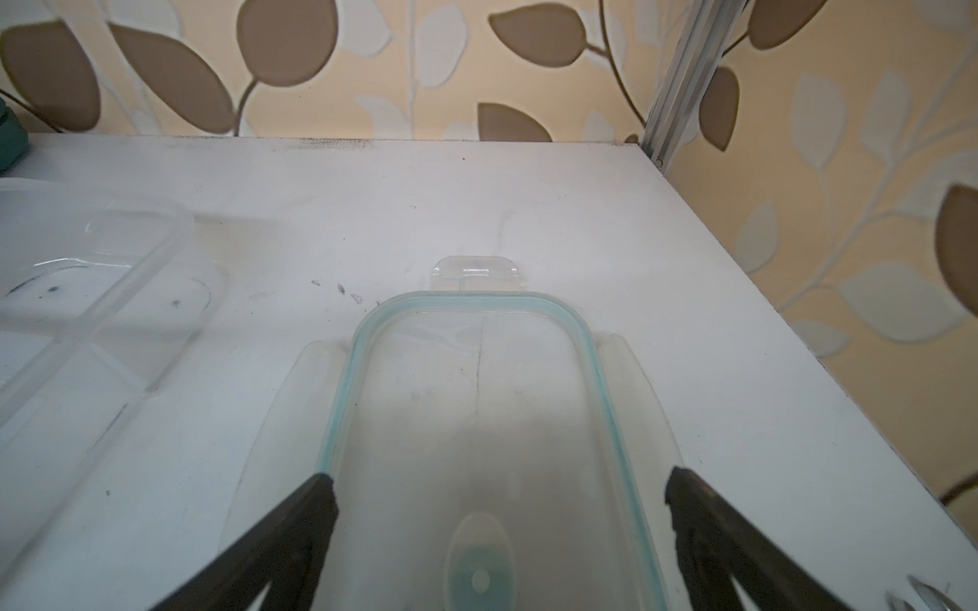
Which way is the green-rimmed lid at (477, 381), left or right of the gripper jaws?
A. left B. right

A. left

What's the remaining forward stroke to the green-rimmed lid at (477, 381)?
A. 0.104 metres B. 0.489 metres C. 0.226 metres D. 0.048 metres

A. 0.104 metres

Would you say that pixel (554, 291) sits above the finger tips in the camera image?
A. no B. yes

B. yes

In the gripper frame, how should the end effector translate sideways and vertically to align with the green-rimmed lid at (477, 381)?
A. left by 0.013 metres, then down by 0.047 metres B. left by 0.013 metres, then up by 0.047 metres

A. left by 0.013 metres, then down by 0.047 metres

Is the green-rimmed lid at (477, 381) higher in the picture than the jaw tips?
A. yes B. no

A. yes

